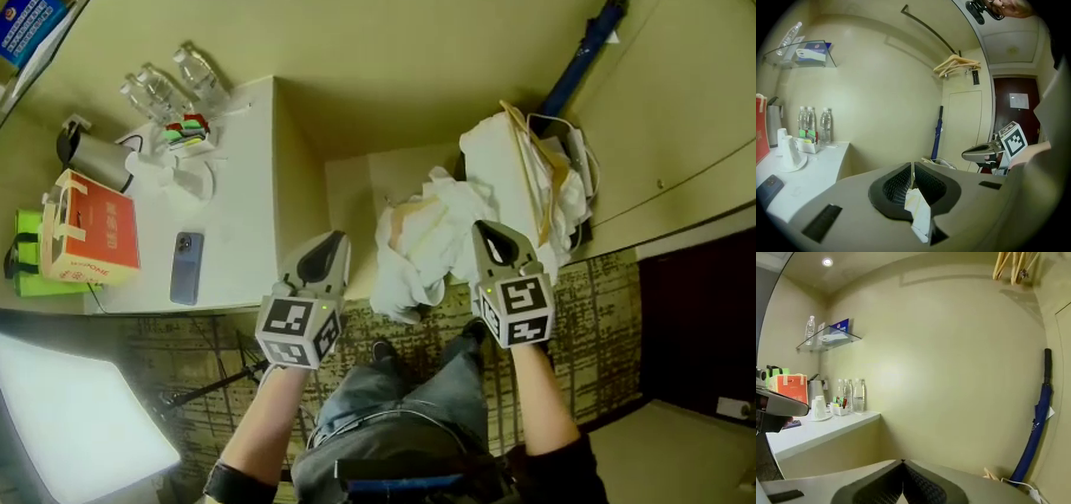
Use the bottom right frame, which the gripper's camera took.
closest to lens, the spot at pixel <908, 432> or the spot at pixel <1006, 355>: The spot at pixel <1006, 355>.
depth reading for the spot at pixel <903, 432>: 60.6 centimetres.
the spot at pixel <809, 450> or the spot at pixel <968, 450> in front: The spot at pixel <809, 450>.
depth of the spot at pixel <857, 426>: 47.7 centimetres.
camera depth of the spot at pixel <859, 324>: 75.7 centimetres.
